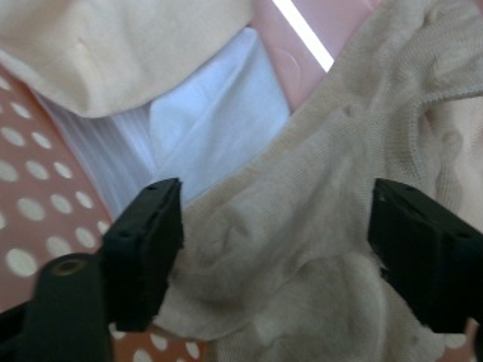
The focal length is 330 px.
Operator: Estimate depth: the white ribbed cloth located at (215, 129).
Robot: The z-distance from the camera to the white ribbed cloth located at (215, 129) is 0.128 metres.
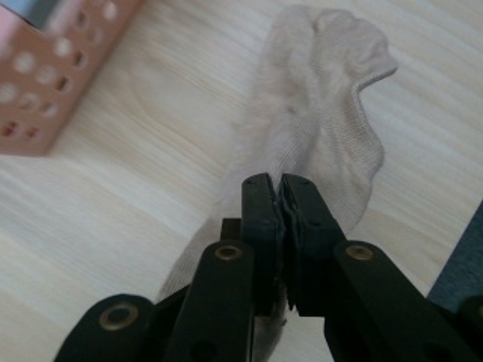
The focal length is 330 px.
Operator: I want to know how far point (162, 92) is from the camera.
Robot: The range from the camera to point (162, 92) is 0.191 metres.
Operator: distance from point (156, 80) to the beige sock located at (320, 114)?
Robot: A straight line from point (156, 80) to the beige sock located at (320, 114) would be 0.099 metres long.
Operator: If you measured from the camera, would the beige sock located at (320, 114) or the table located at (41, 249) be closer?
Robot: Between the beige sock located at (320, 114) and the table located at (41, 249), the one more in the foreground is the beige sock.
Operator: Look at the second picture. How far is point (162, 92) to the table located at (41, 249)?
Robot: A straight line from point (162, 92) to the table located at (41, 249) would be 0.114 metres long.
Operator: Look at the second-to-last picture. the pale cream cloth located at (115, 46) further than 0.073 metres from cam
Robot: yes
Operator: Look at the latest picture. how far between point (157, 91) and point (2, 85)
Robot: Straight-line distance, point (157, 91) to point (2, 85): 0.077 metres.
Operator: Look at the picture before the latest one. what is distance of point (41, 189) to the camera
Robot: Relative to the camera, point (41, 189) sits at a depth of 0.115 metres.
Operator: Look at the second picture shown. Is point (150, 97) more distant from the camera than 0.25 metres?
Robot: no
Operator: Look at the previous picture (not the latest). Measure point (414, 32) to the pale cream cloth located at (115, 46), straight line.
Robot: The straight-line distance between point (414, 32) and the pale cream cloth located at (115, 46) is 0.128 metres.
